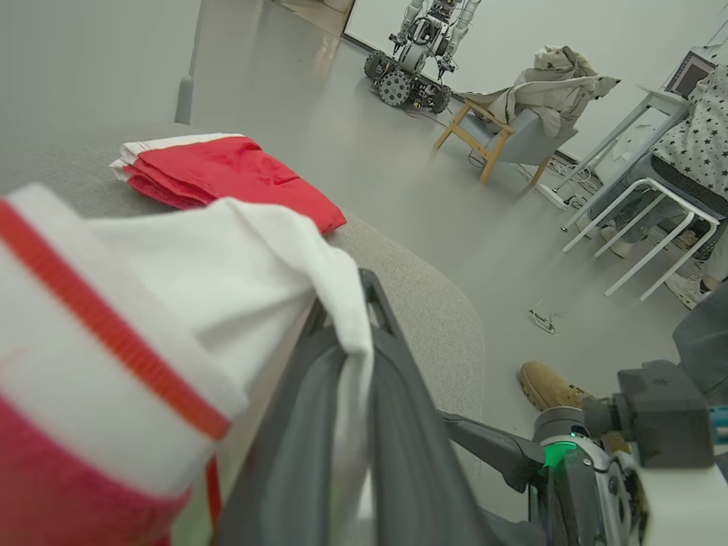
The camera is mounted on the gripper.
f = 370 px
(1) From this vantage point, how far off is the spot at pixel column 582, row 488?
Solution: 0.17 m
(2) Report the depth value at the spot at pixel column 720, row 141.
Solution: 1.51 m
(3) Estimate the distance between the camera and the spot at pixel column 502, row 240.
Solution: 1.70 m
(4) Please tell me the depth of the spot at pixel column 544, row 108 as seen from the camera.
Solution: 1.83 m
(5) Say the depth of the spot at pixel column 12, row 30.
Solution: 0.47 m
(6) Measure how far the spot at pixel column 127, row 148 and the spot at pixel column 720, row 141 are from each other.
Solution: 2.10 m
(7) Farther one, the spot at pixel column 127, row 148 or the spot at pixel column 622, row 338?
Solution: the spot at pixel column 622, row 338
